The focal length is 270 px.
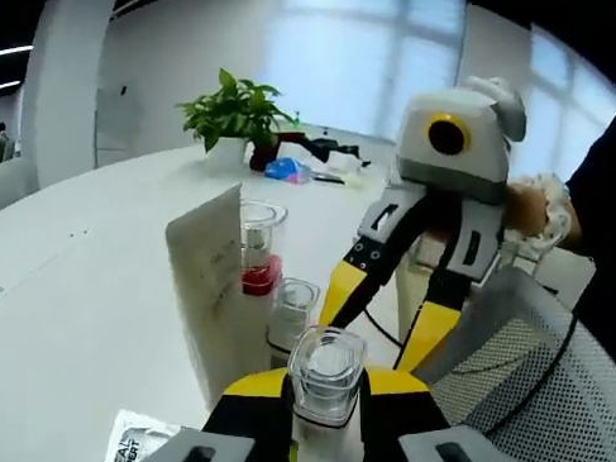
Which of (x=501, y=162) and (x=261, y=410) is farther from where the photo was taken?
(x=501, y=162)

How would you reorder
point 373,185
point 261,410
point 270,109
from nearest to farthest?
point 261,410 < point 270,109 < point 373,185

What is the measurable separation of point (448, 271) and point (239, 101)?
909 millimetres

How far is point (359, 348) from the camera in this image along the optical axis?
0.329 ft

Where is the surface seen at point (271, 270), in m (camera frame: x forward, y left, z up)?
(0.169, 0.023, -0.025)

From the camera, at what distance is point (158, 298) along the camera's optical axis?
0.297m

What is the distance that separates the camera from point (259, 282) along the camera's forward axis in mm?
159

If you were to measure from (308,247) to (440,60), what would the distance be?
210.0 cm

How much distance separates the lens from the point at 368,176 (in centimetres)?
119.7

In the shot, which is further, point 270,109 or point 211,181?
point 270,109

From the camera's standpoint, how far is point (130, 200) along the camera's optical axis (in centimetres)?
57.6

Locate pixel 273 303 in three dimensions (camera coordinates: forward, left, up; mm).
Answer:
(161, 21, -44)

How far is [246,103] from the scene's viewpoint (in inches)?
33.38

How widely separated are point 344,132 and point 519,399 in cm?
211.4

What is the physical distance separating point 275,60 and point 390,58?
913mm

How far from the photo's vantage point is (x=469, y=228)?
139 mm

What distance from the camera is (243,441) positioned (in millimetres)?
53

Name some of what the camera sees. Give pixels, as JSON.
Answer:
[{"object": "table", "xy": [49, 312]}, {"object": "red band", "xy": [257, 276]}]
